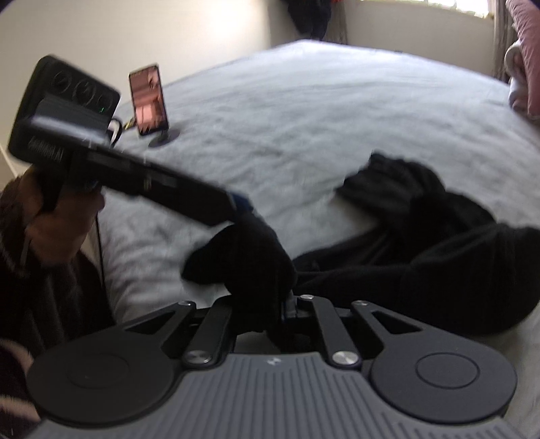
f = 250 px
How far does the spot at pixel (340, 215) lie from the point of view of this shot?
Around 26.6 cm.
Let me know whether the spot at pixel (308, 202) is farther from the camera than 50 cm.
No.
Estimate the extra distance from the camera to the spot at pixel (341, 114) compared with the spot at pixel (167, 396).
Around 42.6 cm.
How far does the spot at pixel (153, 151) lie from the point of view of this shot?
Around 48.0 cm.
please estimate depth for the spot at pixel (358, 35)
Around 200.6 cm.
How far back from the lens is the spot at pixel (423, 51)?
Around 163.4 cm.
